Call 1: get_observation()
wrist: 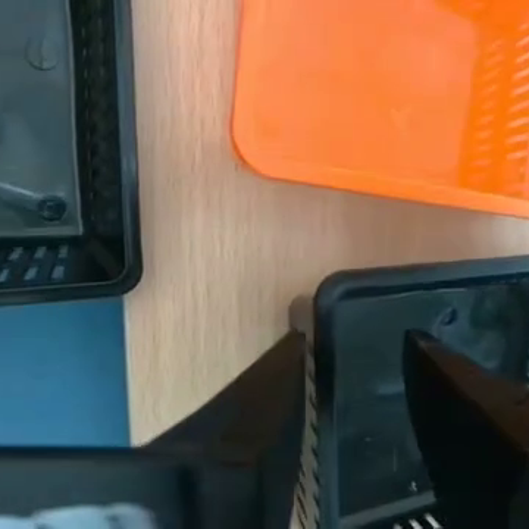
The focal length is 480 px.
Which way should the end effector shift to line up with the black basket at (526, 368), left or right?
Right
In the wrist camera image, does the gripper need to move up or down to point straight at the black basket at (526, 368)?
Down
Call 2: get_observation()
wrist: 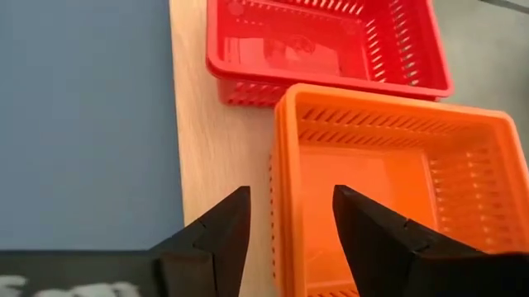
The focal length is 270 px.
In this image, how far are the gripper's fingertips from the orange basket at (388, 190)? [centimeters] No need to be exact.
12 cm
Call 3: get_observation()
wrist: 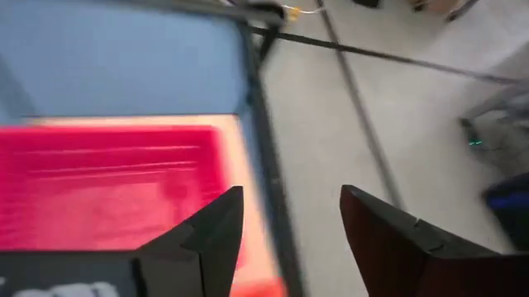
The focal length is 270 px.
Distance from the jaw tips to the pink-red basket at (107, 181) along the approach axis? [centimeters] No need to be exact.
10 cm
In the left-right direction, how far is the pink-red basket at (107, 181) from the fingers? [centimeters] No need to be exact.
14 cm left
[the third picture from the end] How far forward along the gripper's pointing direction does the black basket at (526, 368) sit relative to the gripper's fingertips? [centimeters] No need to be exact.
8 cm
